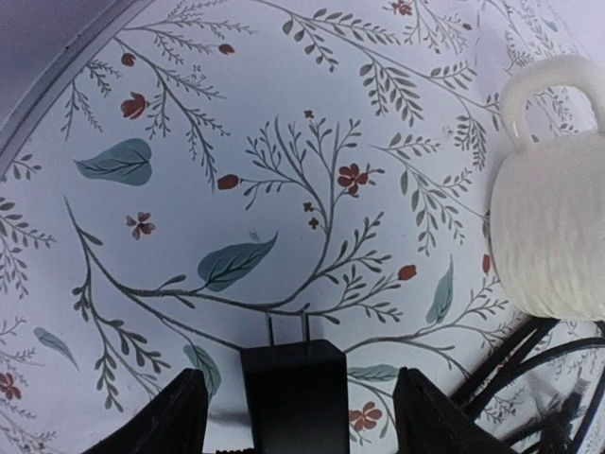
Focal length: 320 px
Q1. L/R offset to the black power adapter from the tips? Answer in m.
A1. left 0.002 metres

